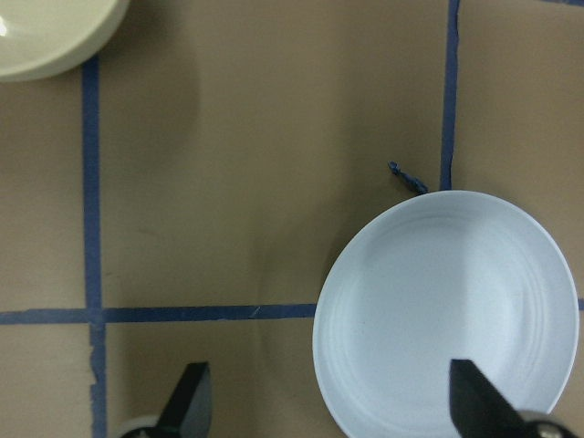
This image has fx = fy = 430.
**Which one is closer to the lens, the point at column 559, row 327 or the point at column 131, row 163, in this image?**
The point at column 131, row 163.

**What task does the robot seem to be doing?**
It seems to be reaching toward the white dish, perhaps to pick it up, though the photo alone doesn't make the task certain.

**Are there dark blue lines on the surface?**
Yes, there are.

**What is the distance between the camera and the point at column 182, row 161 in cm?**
27.5cm.

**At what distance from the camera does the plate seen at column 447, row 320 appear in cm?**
31.8cm.

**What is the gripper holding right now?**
The gripper doesn't appear to be holding anything.

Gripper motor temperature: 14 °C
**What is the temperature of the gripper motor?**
The gripper motor is at 14 °C.

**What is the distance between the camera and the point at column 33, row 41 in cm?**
24.4cm.

